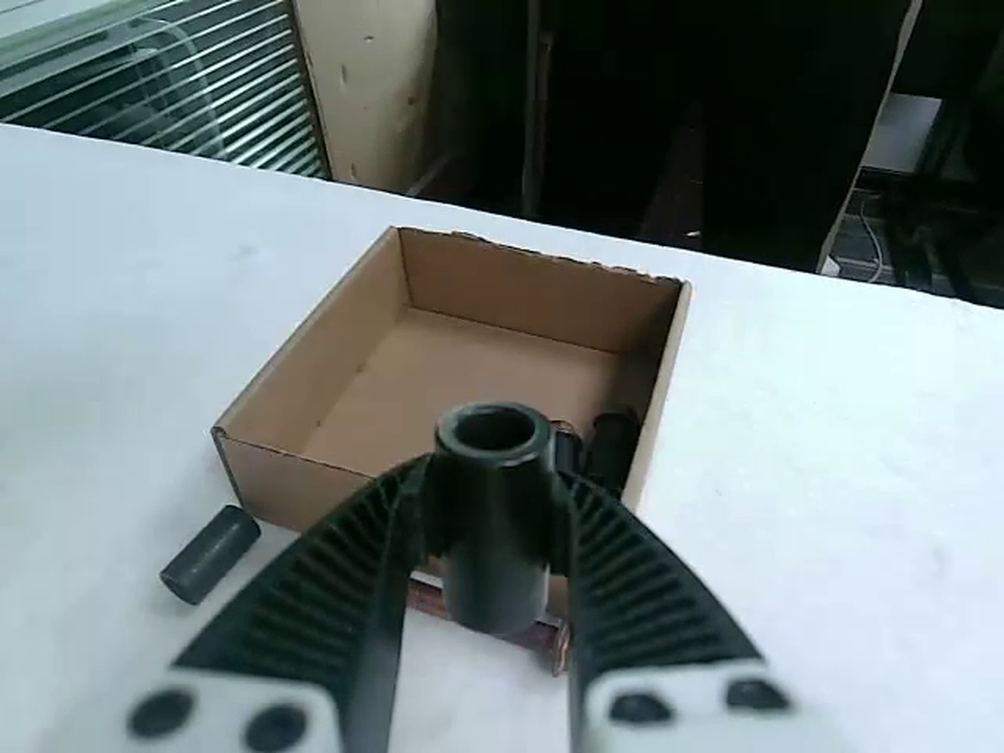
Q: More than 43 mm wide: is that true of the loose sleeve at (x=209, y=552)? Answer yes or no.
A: No.
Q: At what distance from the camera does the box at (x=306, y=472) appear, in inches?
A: About 10.1 in.
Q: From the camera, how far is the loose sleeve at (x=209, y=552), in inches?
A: I'd estimate 10.2 in.
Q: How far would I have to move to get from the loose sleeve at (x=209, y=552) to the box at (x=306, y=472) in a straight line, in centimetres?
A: 4.6 cm
